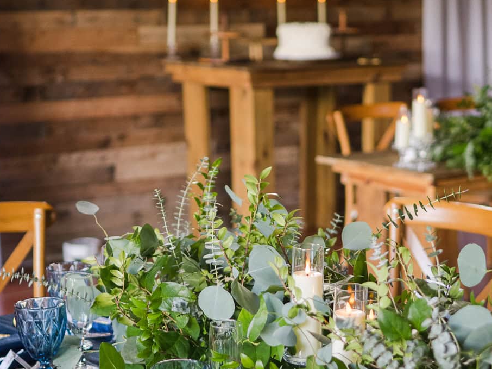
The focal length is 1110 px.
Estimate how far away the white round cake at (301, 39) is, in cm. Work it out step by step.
Opposite edges: (273, 54), (337, 54)
Actual size ≈ 33.4 cm
Apparent size = 337 - 273 = 64 px
Depth = focal length · actual size / apparent size = 1110 · 33.4 / 64 = 579.3 cm
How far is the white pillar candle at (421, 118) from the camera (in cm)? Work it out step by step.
Opposite edges: (422, 88), (422, 141)
Actual size ≈ 19.7 cm
Apparent size = 141 - 88 = 53 px
Depth = focal length · actual size / apparent size = 1110 · 19.7 / 53 = 412.6 cm
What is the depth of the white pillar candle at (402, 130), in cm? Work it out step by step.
Opposite edges: (405, 107), (400, 154)
Actual size ≈ 17.6 cm
Apparent size = √((405 - 400)² + (154 - 107)²) = 47 px
Depth = focal length · actual size / apparent size = 1110 · 17.6 / 47 = 415.7 cm
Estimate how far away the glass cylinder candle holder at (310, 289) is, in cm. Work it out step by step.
Opposite edges: (309, 238), (303, 363)
Actual size ≈ 18.6 cm
Apparent size = √((309 - 303)² + (363 - 238)²) = 125 px
Depth = focal length · actual size / apparent size = 1110 · 18.6 / 125 = 165.2 cm
